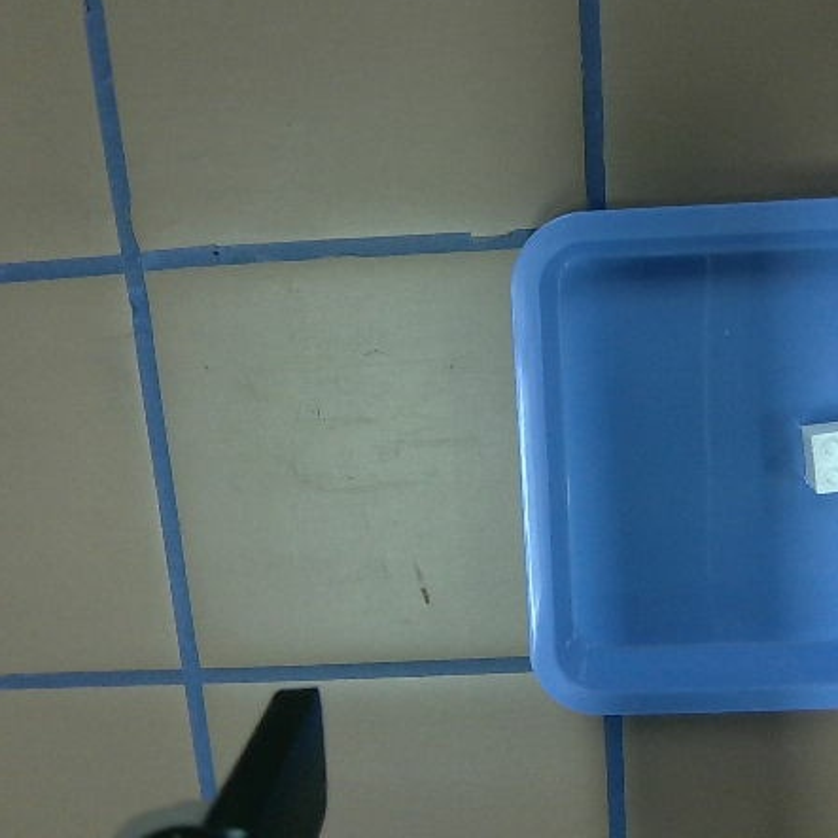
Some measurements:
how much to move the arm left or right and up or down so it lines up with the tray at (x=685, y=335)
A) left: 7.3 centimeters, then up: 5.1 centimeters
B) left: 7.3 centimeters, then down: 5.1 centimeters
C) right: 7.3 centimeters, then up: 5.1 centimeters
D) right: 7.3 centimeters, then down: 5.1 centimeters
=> C) right: 7.3 centimeters, then up: 5.1 centimeters
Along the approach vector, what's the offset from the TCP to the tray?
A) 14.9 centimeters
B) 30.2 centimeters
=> B) 30.2 centimeters
